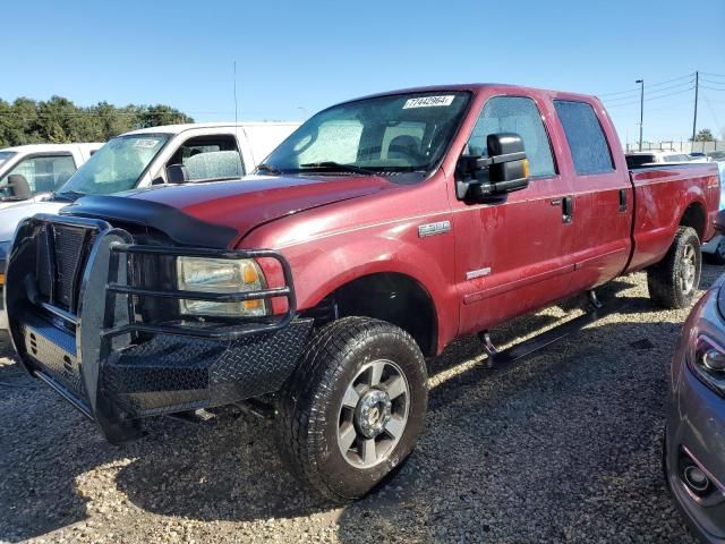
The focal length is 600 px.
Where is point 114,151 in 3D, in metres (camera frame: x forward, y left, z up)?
(6.35, 2.63, 1.28)

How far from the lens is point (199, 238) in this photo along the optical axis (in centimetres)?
245

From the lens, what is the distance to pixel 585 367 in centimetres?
434

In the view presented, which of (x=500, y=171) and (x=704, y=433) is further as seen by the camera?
(x=500, y=171)

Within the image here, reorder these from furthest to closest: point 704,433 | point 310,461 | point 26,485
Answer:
point 26,485, point 310,461, point 704,433

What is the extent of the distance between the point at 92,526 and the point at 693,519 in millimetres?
2471

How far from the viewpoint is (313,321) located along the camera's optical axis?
8.48ft

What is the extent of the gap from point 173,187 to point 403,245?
1267 mm

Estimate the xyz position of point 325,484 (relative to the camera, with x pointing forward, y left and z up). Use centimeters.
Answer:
(260, 16, -92)

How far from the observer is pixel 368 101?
4031 millimetres

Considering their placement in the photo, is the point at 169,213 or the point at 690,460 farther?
the point at 169,213

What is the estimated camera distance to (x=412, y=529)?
2.58 metres

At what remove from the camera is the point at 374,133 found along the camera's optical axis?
3691mm

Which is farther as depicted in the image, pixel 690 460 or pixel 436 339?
pixel 436 339

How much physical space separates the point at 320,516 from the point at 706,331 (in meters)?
1.79

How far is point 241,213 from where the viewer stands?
254 centimetres

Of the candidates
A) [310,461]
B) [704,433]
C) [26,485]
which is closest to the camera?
[704,433]

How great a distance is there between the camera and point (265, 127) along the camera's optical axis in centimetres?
702

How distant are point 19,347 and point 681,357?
3.10 meters

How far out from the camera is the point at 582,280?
425 cm

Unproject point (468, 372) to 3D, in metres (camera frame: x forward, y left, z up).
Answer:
(4.38, -0.78, -0.74)

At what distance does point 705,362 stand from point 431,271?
4.22 feet

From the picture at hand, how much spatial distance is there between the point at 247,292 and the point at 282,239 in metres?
0.28
